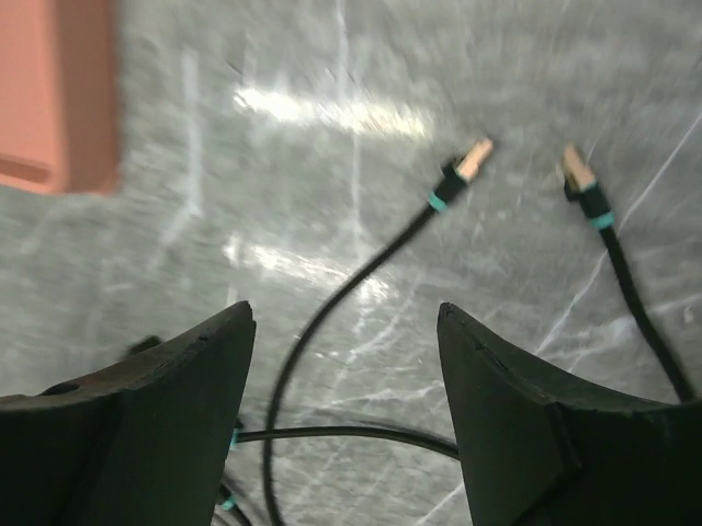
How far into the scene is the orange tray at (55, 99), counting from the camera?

25 cm

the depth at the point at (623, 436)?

5 cm

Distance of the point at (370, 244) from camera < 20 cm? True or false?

False

